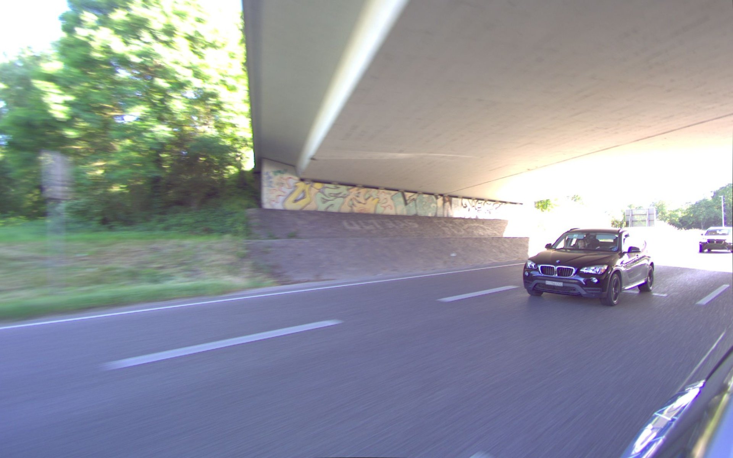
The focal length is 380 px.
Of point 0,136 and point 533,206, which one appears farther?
point 533,206

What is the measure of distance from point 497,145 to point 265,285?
12165mm

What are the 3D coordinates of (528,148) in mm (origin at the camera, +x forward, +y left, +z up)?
(17919, -7893, 3479)

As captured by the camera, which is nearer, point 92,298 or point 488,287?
point 92,298

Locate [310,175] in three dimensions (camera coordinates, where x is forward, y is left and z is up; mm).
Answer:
(23834, 3195, 2993)

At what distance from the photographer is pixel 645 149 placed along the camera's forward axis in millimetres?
18888

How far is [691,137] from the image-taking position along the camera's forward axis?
54.5ft

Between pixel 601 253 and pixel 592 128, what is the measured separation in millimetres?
7836

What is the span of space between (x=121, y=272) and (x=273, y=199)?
40.1 feet

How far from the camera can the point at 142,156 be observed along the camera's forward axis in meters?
15.8

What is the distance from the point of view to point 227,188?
72.4 ft

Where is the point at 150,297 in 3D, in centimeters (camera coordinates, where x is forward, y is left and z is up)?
(795, 443, -146)

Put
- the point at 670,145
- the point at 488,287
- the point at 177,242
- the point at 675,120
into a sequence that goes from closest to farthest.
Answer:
1. the point at 488,287
2. the point at 177,242
3. the point at 675,120
4. the point at 670,145

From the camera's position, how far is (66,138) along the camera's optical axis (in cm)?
1709

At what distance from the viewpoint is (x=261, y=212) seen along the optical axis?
20697 millimetres

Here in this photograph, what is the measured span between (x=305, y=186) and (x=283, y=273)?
11.5 meters

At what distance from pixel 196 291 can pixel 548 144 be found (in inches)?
619

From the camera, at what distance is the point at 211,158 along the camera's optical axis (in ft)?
59.2

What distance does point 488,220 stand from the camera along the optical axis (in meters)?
34.6

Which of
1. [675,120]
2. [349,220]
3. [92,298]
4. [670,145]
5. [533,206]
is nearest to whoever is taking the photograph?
[92,298]

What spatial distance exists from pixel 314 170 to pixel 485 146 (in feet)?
32.0

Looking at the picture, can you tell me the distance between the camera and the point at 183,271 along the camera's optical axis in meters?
11.7

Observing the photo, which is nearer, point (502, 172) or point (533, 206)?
point (502, 172)
